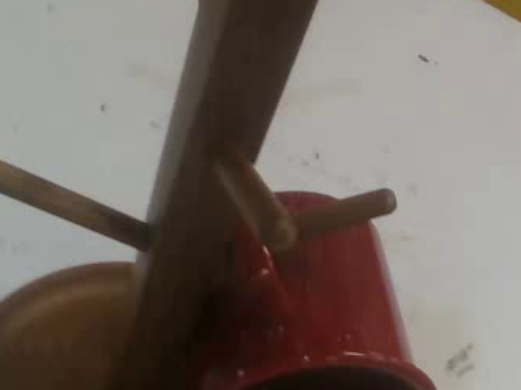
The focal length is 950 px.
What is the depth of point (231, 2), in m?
0.236
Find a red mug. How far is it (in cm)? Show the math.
Pixel: (307, 327)
Endpoints: (187, 369), (410, 355)
Span in pixels = sqrt((410 - 187)^2 + (369 - 355)^2) = 223 px
Actual span: about 8.2 cm
Depth = focal length * actual span / span in pixels = 950 * 8.2 / 223 = 34.9 cm
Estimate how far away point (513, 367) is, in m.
0.525
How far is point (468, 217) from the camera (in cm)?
58.3
